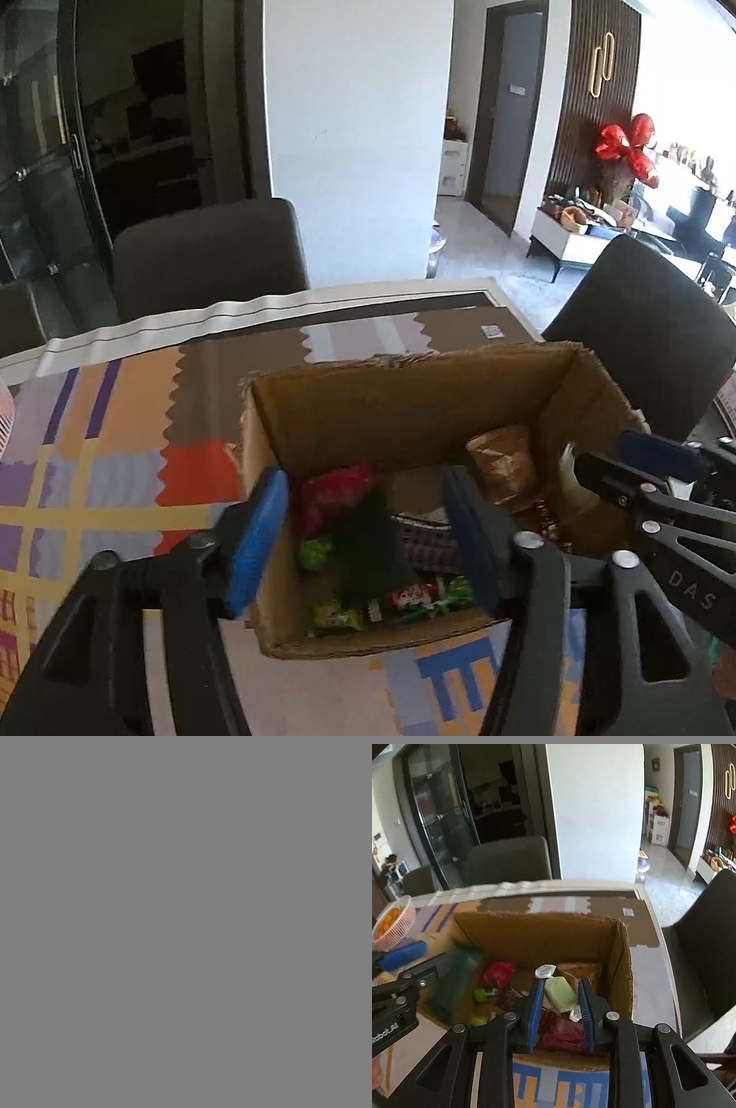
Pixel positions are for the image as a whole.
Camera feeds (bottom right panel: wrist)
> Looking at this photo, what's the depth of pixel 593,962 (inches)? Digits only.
9.5
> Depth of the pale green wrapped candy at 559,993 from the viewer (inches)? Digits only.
4.5
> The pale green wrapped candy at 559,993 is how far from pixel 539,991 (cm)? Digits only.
2.1
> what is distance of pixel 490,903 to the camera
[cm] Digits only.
49.5
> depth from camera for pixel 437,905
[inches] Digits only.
21.8
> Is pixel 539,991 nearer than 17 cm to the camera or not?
Yes.
